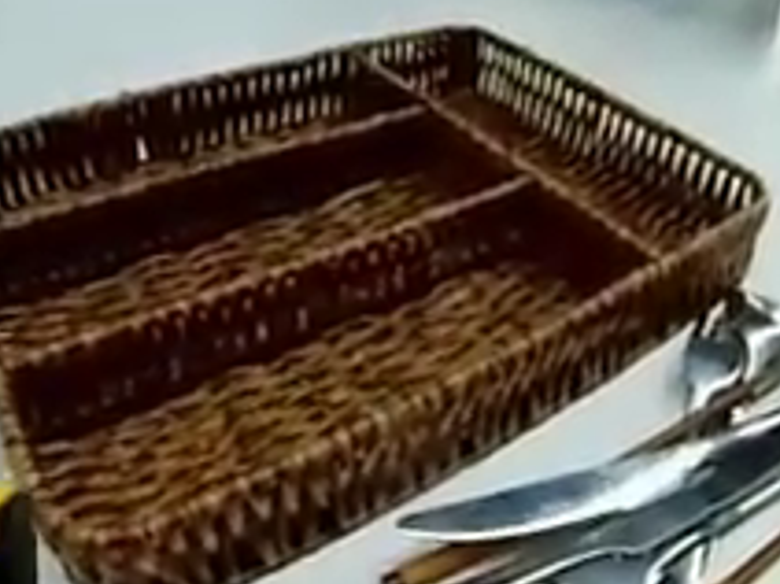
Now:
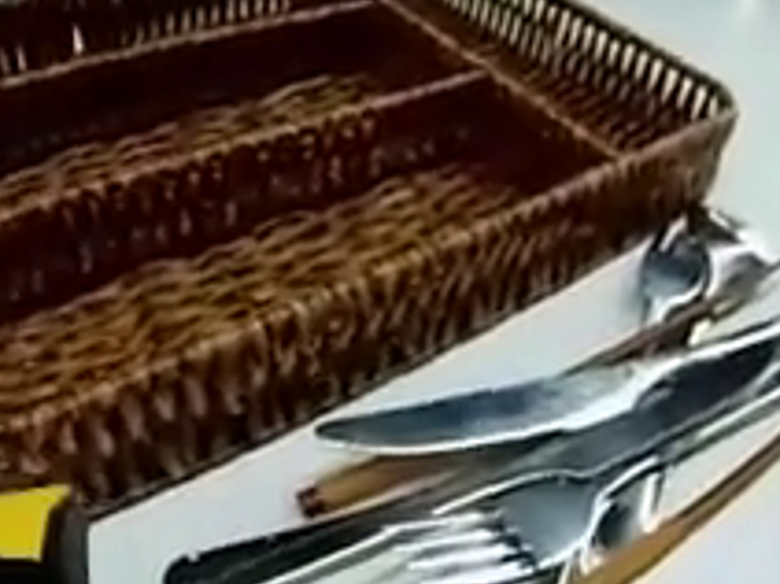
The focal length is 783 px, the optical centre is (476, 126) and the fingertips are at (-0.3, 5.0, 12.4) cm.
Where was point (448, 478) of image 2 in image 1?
[516, 559]
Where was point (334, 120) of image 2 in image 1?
[396, 232]
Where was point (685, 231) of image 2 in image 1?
[724, 315]
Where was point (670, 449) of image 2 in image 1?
[716, 522]
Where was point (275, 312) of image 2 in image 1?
[356, 420]
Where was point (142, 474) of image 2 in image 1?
[240, 565]
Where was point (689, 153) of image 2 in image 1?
[726, 244]
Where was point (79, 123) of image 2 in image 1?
[151, 235]
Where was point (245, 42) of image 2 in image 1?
[305, 153]
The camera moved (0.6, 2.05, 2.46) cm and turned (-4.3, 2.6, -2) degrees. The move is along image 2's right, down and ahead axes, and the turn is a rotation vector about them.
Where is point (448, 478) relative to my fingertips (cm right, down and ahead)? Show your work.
Match in image 1: (516, 559)
Lens distortion: too large to triangulate
Depth ~ 21.7 cm
Right of the camera ~ -0.8 cm
Down from the camera ~ 10.5 cm
From the fingertips = (right, down, depth) - fingertips = (-0.8, 10.5, 21.7) - (-0.3, 5.0, 12.4) = (-0.5, 5.5, 9.3) cm
Is that point where the fingertips would close? no
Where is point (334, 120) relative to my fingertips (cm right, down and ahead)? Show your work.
Match in image 1: (396, 232)
Lens distortion: small
Corrected for the turn = (396, 232) rotated by (4.3, -2.6, 2) degrees = (358, 170)
Parallax in y = 170 - 120 = 50 px
Pixels from centre = 170 - 126 = 44 px
Depth = (focal length * move down - pixels from centre * move ahead) / parallax = (783 * 2.05 - 44 * 2.46) / 50 = (1605.15 - 108.24) / 50 = 1496.91 / 50 = 29.9 cm
Right of the camera = (x - centre x) * depth / focal length = (334 - 476) * 29.9 / 783 = -5.4 cm
Down from the camera = (y - centre y) * depth / focal length = (120 - 126) * 29.9 / 783 = -0.2 cm
From the fingertips = (right, down, depth) - fingertips = (-5.4, -0.2, 29.9) - (-0.3, 5.0, 12.4) = (-5.1, -5.2, 17.5) cm
Is that point where the fingertips would close? no
